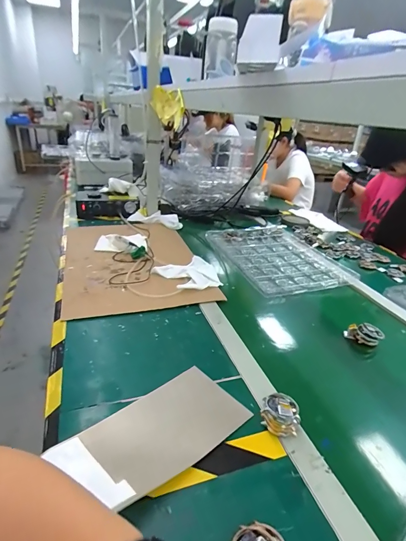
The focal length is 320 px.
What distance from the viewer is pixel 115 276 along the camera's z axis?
81.0 centimetres

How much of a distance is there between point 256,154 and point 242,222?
288 millimetres

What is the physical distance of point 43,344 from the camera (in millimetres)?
1639

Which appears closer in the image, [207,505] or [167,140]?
[207,505]

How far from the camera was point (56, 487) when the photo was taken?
280mm

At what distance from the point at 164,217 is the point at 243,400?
2.846ft

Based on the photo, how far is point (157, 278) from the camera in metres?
0.813

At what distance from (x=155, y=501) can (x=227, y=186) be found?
1.212 m

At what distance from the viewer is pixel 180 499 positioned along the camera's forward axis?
365 millimetres

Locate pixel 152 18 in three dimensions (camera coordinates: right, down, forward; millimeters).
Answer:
(-153, -761, 970)

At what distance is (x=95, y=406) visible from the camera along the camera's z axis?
46.4cm

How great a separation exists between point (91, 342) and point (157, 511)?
308 millimetres

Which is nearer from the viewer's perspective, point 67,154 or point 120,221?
point 120,221

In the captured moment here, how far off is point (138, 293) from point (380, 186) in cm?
115.1

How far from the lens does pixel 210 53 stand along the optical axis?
2.643 feet

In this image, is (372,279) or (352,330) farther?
(372,279)

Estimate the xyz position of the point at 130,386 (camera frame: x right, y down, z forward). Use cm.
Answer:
(-11.4, 18.3, 50.4)

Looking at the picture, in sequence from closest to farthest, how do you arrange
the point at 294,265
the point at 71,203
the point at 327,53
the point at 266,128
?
the point at 327,53
the point at 294,265
the point at 266,128
the point at 71,203

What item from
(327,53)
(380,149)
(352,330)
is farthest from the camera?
(380,149)

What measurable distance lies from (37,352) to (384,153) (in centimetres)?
172.4

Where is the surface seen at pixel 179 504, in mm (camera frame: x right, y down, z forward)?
(-27, 263, 361)

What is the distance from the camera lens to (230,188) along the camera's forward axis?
4.597 ft

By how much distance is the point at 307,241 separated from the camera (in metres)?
1.138
